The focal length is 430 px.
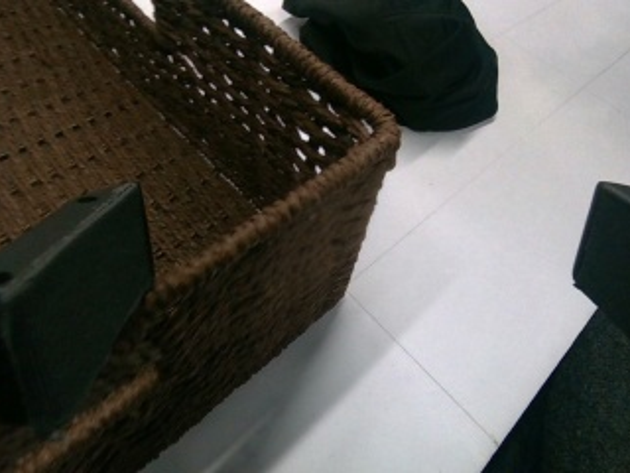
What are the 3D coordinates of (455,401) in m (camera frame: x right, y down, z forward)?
(0.069, 0.081, 0.206)

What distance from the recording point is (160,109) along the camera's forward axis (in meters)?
0.28

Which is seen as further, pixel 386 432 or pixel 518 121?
pixel 518 121

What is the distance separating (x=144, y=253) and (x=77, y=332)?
0.02m

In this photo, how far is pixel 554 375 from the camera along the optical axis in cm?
22.7

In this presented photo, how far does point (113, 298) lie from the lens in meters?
0.07

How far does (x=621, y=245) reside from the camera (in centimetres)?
7.7

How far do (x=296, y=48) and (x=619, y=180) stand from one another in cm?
28.8

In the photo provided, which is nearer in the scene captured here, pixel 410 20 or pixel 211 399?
pixel 211 399

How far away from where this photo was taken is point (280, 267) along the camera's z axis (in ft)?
0.44

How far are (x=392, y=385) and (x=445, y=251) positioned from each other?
0.09 meters

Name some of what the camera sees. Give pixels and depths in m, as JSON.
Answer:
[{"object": "cloth", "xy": [412, 60], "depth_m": 0.267}, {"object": "basket", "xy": [215, 148], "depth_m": 0.250}]

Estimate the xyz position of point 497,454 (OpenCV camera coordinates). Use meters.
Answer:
(0.089, 0.106, 0.202)

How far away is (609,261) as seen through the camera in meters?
0.08

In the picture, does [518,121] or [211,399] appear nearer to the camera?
[211,399]

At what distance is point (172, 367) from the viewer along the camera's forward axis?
0.12m

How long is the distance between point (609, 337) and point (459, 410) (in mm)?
108

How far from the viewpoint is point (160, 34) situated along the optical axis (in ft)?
0.72
